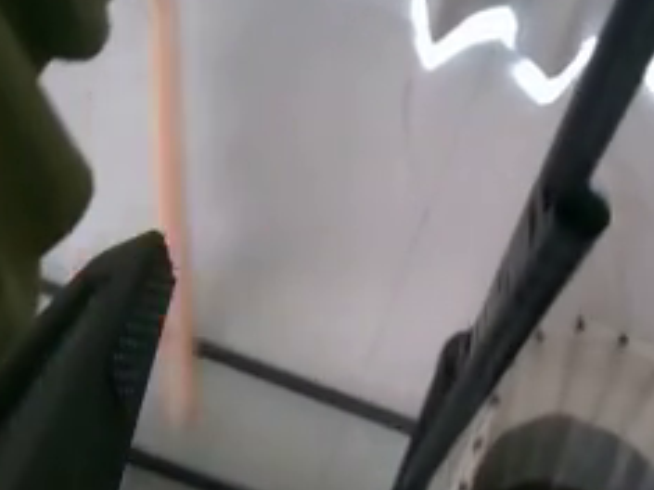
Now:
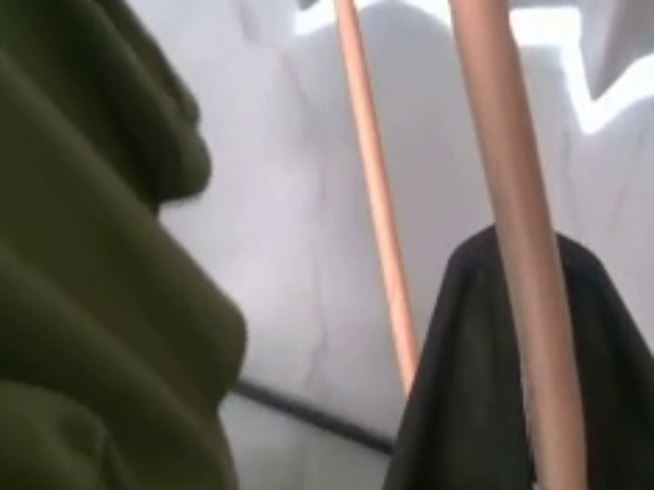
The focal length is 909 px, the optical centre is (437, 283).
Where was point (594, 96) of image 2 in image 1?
[434, 38]
